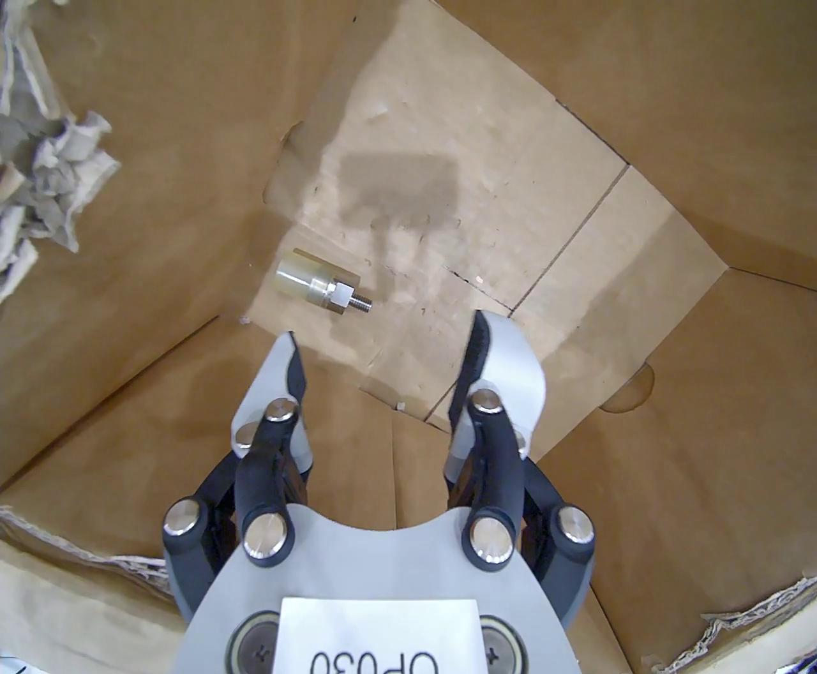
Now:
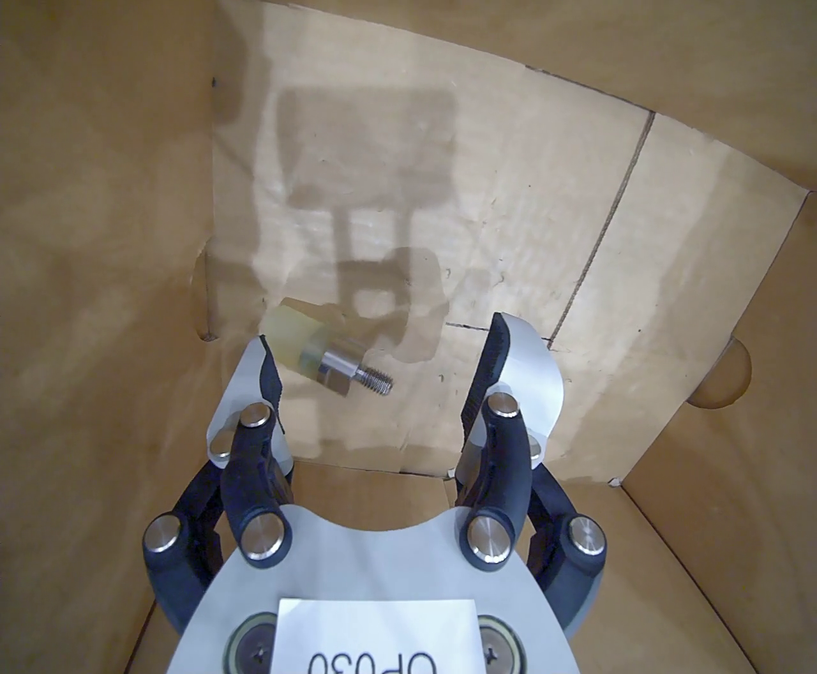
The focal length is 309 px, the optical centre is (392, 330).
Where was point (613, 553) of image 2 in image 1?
hidden
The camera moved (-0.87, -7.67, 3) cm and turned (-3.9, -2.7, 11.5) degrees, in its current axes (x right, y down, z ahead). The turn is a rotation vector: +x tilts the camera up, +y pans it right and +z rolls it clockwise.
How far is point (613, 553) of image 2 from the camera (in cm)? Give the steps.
In image 1: hidden, so can't triangulate
Depth ≈ 19.0 cm
